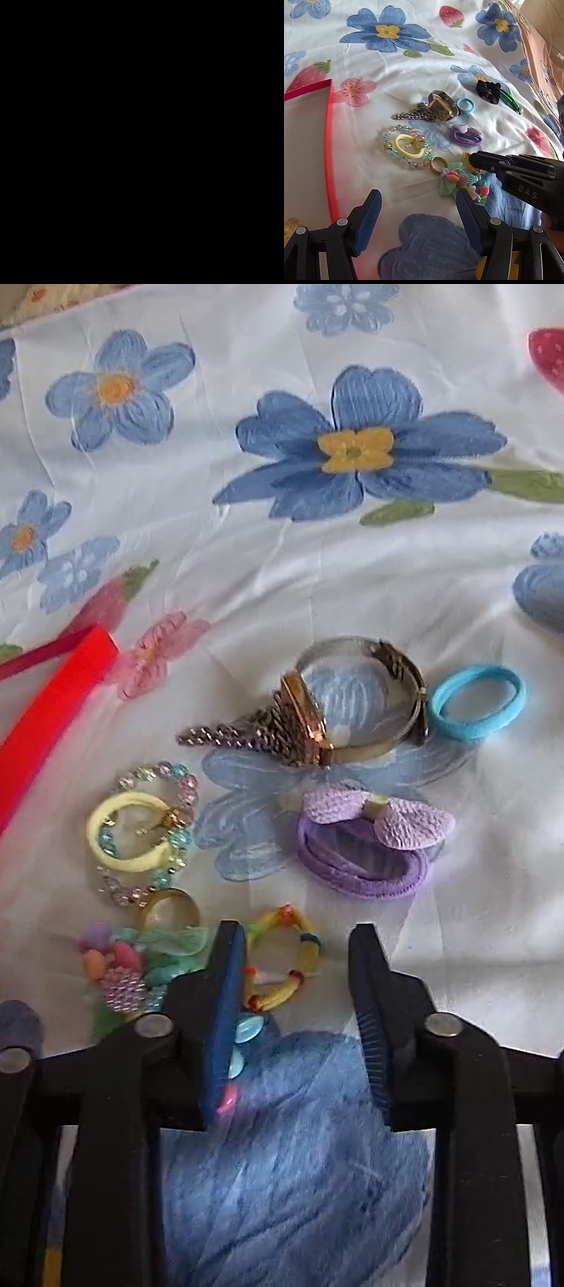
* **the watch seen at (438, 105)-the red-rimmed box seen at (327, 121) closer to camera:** the red-rimmed box
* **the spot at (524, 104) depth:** 373 mm
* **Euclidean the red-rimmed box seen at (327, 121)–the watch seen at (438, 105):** 159 mm
